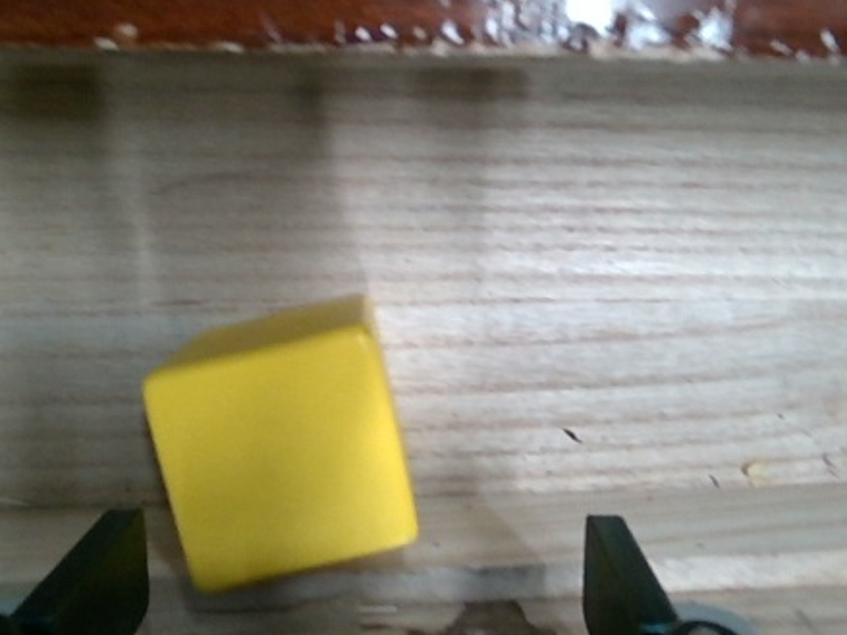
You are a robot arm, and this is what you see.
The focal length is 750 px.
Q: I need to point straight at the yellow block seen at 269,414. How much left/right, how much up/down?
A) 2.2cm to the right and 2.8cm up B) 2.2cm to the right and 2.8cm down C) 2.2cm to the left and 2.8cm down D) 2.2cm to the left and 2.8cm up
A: D) 2.2cm to the left and 2.8cm up
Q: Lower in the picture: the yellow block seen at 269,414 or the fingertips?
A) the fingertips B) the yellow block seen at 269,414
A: A) the fingertips
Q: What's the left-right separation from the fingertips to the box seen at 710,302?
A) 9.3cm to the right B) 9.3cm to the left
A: A) 9.3cm to the right
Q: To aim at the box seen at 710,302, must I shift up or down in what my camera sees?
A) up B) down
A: A) up
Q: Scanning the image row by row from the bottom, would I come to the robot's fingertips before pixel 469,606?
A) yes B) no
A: B) no
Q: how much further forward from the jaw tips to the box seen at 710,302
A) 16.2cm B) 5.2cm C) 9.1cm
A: B) 5.2cm
